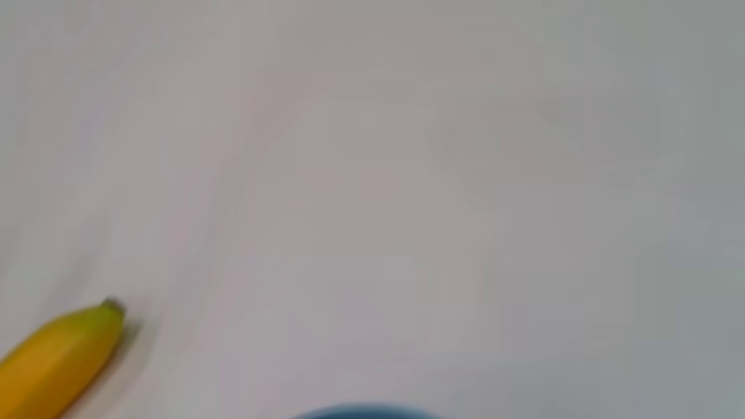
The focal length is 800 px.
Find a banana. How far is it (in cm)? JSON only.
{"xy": [52, 366], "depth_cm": 37.8}
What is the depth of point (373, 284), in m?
0.379
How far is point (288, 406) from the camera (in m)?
0.359
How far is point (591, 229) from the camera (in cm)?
36.3
